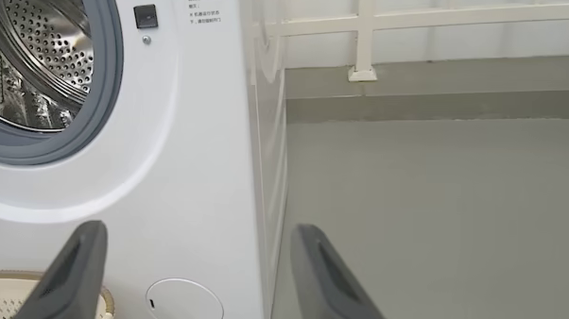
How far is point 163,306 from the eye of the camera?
622mm

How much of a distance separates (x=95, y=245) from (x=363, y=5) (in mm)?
1247

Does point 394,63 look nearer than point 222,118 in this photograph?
No

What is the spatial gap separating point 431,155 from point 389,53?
16.33 inches

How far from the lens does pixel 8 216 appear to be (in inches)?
22.23

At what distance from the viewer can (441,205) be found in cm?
95.4

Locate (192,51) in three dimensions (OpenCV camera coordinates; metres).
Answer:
(-0.087, -0.102, 0.435)

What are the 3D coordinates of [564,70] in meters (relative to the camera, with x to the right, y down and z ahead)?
(0.690, -0.225, 1.334)

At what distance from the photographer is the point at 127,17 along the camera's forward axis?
43.8 cm

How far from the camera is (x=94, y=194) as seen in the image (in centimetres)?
55.0

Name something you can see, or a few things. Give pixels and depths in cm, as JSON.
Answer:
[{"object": "white railing", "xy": [476, 13], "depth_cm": 126.0}]

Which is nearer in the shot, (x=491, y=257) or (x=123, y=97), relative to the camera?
(x=123, y=97)

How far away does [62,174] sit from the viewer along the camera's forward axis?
1.776 ft

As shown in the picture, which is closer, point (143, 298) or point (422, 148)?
point (143, 298)

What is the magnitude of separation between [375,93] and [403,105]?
0.235 ft

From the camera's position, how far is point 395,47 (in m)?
1.406

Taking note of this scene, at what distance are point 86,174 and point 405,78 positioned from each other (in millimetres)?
1001

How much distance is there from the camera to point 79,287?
0.255ft
